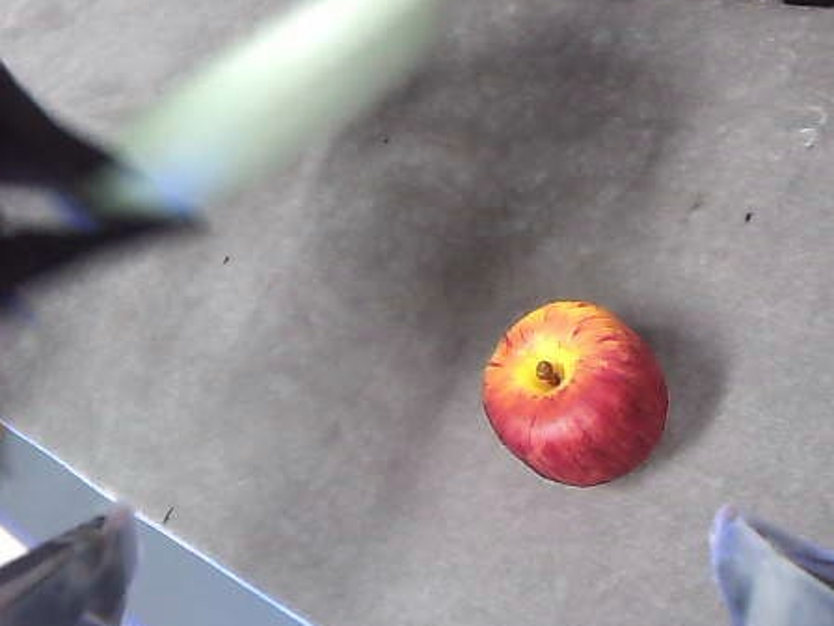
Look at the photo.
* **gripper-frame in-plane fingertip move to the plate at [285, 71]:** 5 centimetres to the left; 6 centimetres up
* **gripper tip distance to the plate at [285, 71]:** 19 centimetres
